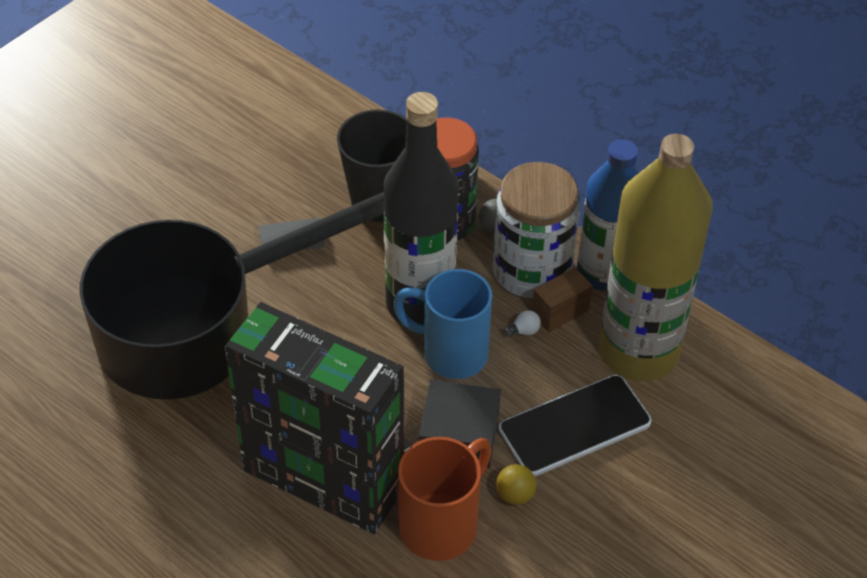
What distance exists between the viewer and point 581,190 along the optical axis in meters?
2.690

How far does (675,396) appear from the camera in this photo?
1.658m

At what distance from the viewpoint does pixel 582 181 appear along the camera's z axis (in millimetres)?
2704

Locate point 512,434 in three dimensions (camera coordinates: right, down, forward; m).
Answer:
(0.081, 0.150, 1.615)

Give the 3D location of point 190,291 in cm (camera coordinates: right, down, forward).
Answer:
(-26.8, 0.2, 173.4)

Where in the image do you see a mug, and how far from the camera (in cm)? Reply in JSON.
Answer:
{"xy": [451, 336], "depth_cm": 161.2}

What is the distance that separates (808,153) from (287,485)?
1.496m

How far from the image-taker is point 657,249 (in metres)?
1.506

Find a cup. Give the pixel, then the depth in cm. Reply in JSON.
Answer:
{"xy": [370, 146], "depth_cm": 180.5}

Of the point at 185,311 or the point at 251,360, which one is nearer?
the point at 251,360

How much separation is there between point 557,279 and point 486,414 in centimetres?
19.2

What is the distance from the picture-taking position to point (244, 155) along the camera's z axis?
6.138 ft

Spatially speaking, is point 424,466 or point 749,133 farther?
point 749,133

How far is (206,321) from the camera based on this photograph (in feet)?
5.605

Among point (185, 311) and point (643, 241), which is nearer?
point (643, 241)

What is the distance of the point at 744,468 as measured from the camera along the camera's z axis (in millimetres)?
1602

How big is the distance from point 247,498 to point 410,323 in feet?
0.843

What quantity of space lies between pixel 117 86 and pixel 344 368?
2.266ft

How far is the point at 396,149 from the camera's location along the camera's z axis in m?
1.800
